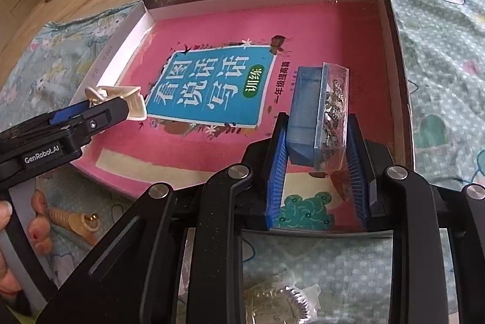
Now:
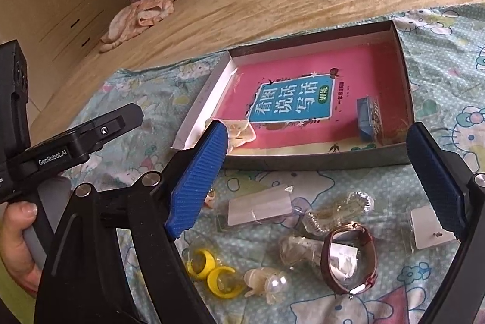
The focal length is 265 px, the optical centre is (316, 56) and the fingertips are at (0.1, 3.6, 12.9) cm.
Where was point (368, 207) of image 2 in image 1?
[307, 315]
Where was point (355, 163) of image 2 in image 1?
[291, 231]
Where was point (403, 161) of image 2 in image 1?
[379, 234]
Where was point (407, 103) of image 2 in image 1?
[396, 117]
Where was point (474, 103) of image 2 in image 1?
out of view
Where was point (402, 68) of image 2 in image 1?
[391, 48]
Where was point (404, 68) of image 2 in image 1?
[395, 49]
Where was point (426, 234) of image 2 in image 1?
out of view
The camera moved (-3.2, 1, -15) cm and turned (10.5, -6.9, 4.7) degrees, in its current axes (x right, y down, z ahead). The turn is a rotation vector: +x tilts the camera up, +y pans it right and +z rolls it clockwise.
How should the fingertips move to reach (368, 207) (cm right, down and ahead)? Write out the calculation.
Same point in image 1: (307, 315)
Lens distortion: too large to triangulate
Estimated depth ≈ 20.9 cm
Right of the camera ≈ 4.7 cm
Down from the camera ≈ 13.7 cm
Offset = (right, down, depth) − fingertips = (4.7, 13.7, 20.9) − (0.1, 3.6, 12.9) = (4.6, 10.1, 8.0) cm
If I closed now, would that point be between the fingertips? no
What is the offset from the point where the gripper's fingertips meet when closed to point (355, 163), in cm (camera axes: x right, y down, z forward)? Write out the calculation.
Same point in image 1: (291, 231)
Lens distortion: too large to triangulate
Estimated depth ≈ 25.0 cm
Right of the camera ≈ 3.9 cm
Down from the camera ≈ 10.8 cm
Offset = (right, down, depth) − fingertips = (3.9, 10.8, 25.0) − (0.1, 3.6, 12.9) = (3.8, 7.2, 12.1) cm
If I closed now, would that point be between the fingertips? no
